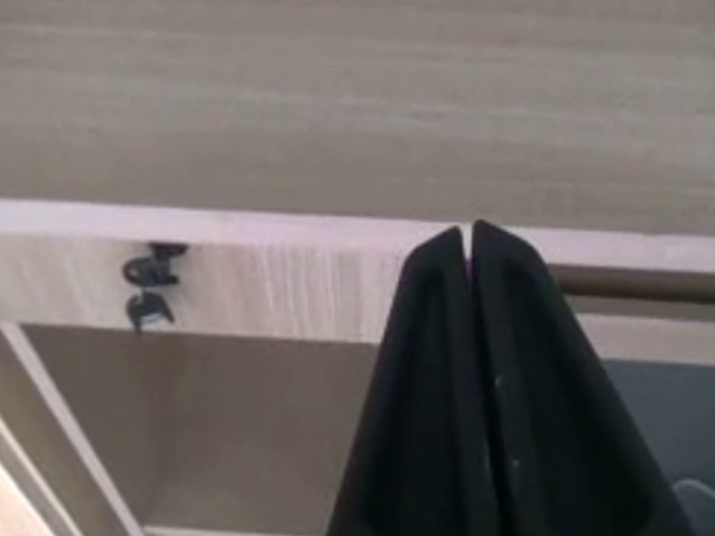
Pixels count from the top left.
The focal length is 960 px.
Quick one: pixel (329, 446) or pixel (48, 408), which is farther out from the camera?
pixel (329, 446)
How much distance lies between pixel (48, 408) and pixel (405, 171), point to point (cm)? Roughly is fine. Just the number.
42
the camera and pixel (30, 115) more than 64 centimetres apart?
no
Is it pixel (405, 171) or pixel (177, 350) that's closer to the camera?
pixel (405, 171)
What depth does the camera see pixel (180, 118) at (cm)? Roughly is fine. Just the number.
51
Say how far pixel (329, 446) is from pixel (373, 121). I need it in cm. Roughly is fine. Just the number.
58
